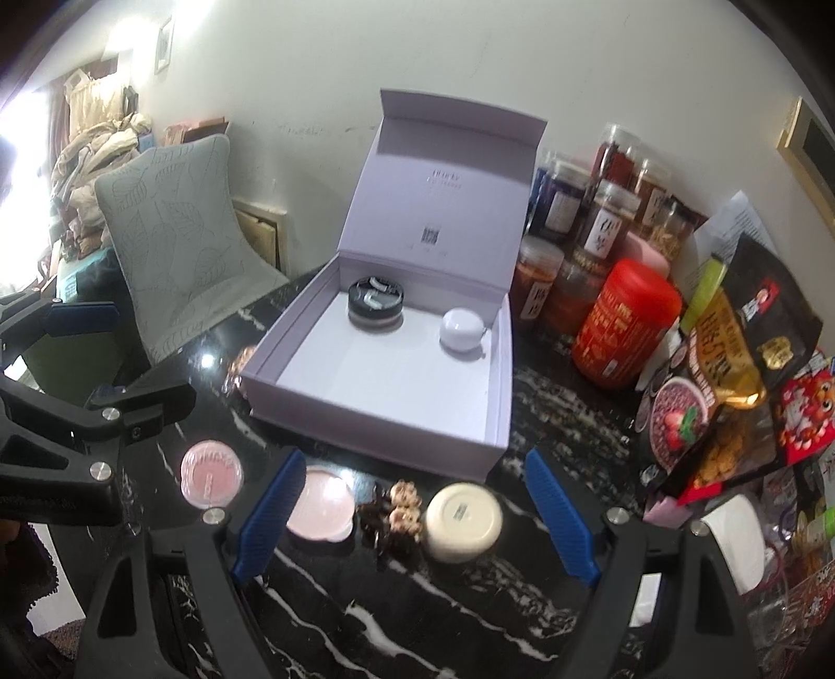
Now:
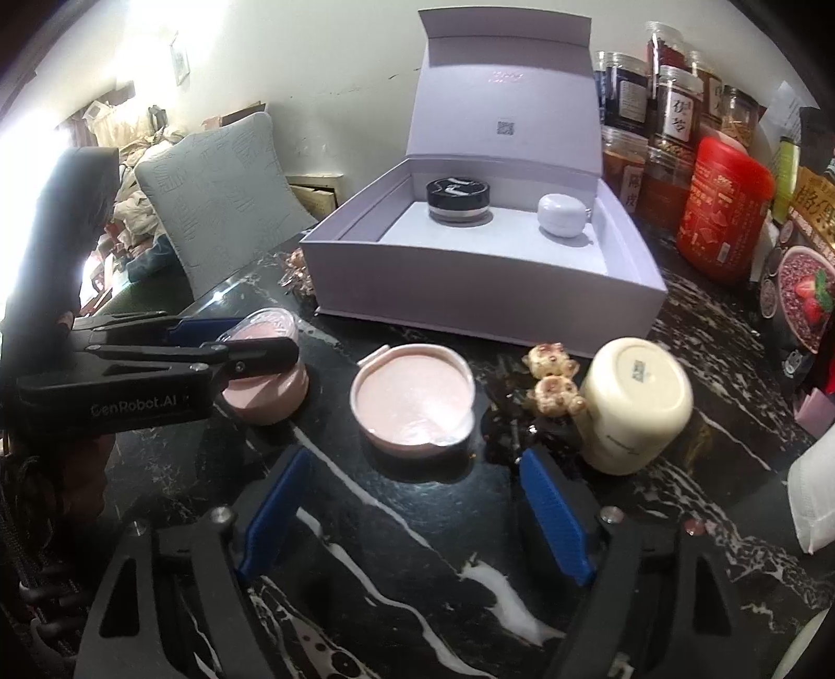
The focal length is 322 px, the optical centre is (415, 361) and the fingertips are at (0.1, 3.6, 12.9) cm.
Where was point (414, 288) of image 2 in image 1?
[321, 421]
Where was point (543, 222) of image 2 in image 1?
[443, 336]
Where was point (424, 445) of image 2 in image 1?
[321, 539]
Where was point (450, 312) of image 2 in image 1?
[347, 438]
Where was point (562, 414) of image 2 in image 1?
[404, 533]
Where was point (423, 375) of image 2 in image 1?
[322, 491]
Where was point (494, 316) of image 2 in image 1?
[378, 446]
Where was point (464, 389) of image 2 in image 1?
[348, 505]
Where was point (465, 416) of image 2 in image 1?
[347, 523]
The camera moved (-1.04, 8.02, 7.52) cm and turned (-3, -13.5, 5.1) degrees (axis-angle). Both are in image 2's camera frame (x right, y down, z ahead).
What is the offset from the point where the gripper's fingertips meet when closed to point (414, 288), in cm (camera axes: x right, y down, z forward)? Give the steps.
Same point in image 1: (321, 421)
Lens distortion: small
Without the rotation = (321, 421) rotated by (3, 13.5, -5.1) degrees = (404, 406)
Parallax in y = 406 - 288 = 118 px
Pixels from centre = 406 - 361 = 45 px
Depth = (focal length × move down - pixels from centre × move ahead) / parallax = (322 × 8.02 - 45 × 7.52) / 118 = (2582.44 - 338.4) / 118 = 2244.04 / 118 = 19.0 cm
Right of the camera = (x - centre x) × depth / focal length = (414 - 415) × 19.0 / 322 = -0.1 cm
Down from the camera = (y - centre y) × depth / focal length = (288 - 361) × 19.0 / 322 = -4.3 cm
From the fingertips = (right, down, depth) - fingertips = (-0.1, -4.3, 19.0) - (0.1, 3.6, 12.9) = (-0.2, -7.9, 6.1) cm
Between the fingers? no
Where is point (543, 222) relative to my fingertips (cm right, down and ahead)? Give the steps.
Same point in image 1: (443, 336)
Lens distortion: too large to triangulate
Depth ≈ 27.0 cm
Right of the camera ≈ 12.3 cm
Down from the camera ≈ -13.4 cm
From the fingertips = (right, down, depth) - fingertips = (12.3, -13.4, 27.0) - (0.1, 3.6, 12.9) = (12.2, -17.0, 14.1) cm
Between the fingers? no
